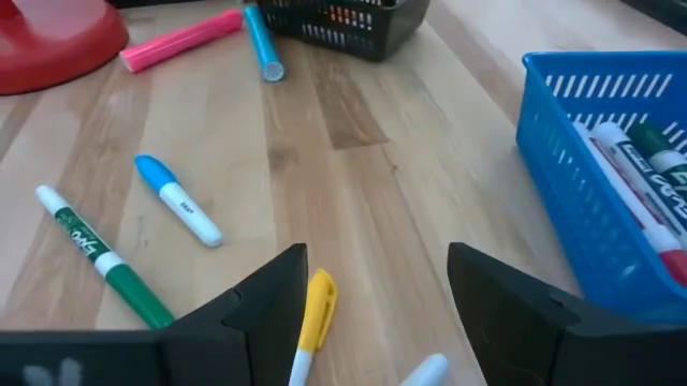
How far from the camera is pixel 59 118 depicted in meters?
0.261

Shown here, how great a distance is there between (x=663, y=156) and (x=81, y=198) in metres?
0.348

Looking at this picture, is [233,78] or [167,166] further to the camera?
[233,78]

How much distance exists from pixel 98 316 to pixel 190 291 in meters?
0.043

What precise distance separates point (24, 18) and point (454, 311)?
428 millimetres

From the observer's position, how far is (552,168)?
0.185m

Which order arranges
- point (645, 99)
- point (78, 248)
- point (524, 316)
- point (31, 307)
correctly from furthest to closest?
point (645, 99), point (78, 248), point (31, 307), point (524, 316)

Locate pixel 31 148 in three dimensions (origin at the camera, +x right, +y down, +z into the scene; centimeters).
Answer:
(-21.8, -3.3, 24.0)

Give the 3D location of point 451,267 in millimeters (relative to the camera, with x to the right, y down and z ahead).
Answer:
(31, 21, 103)

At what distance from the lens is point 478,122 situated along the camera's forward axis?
252 millimetres

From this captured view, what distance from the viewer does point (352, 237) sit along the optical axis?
190 millimetres

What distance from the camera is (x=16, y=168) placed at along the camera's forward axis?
227 millimetres

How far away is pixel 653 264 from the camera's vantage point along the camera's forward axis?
11.5 centimetres

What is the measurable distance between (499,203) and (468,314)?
0.130 m

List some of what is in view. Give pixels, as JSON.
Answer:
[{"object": "yellow marker", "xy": [312, 311]}]

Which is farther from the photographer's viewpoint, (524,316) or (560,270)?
(560,270)

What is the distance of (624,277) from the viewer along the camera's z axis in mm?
132

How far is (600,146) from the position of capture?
0.206 m
